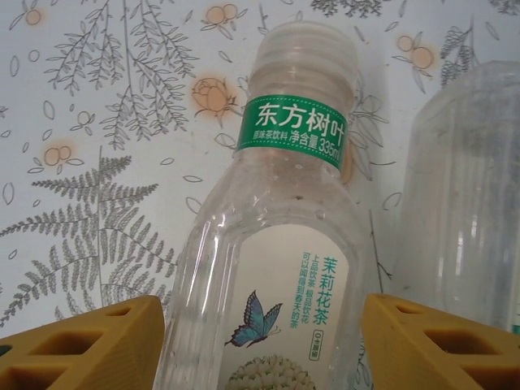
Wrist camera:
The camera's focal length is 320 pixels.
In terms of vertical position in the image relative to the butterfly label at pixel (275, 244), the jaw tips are further down.
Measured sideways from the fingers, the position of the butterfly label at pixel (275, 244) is 0.4 centimetres to the right.
